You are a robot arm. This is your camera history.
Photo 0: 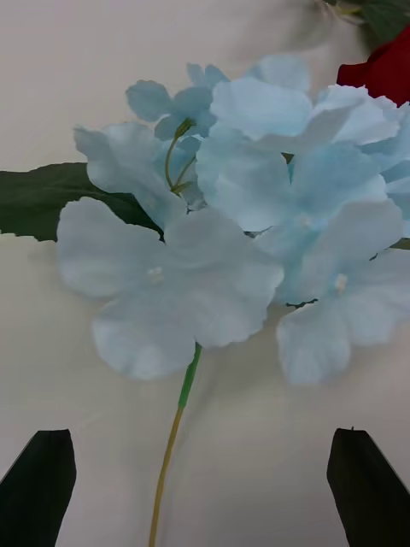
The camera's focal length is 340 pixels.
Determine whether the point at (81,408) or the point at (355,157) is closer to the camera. The point at (355,157).
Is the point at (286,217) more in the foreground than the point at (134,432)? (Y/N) Y.
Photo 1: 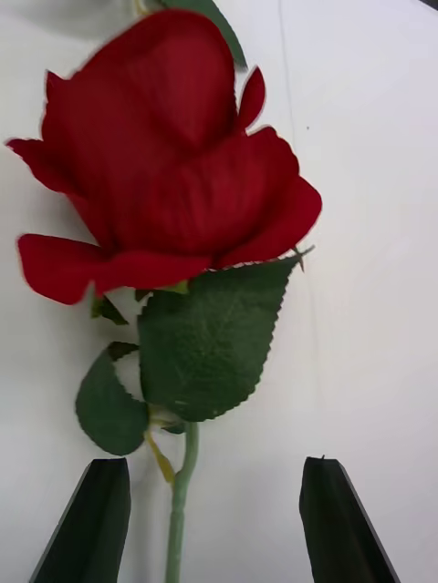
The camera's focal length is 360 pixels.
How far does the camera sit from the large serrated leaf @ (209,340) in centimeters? 10.9 centimetres.
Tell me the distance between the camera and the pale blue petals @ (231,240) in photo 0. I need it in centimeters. 9.1 centimetres.
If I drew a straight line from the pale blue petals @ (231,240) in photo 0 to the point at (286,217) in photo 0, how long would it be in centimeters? 1.7 centimetres.
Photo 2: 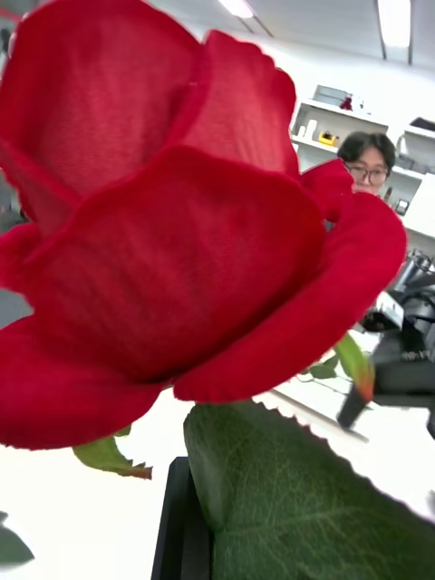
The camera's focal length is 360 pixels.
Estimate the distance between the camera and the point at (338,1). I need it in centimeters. 388.1 centimetres.
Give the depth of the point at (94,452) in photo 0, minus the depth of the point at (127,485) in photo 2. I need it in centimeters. -33.4 centimetres.
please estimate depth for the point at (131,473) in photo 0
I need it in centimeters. 17.2 centimetres.
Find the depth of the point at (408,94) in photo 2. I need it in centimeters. 461.8 centimetres.
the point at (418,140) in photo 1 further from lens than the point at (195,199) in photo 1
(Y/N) Y.
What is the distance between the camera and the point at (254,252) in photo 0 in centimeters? 9.1 centimetres.
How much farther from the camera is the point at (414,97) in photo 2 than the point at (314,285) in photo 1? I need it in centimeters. 439.7 centimetres.
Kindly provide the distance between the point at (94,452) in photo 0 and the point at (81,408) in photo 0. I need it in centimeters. 2.3 centimetres.
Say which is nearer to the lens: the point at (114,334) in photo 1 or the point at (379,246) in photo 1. The point at (114,334) in photo 1.
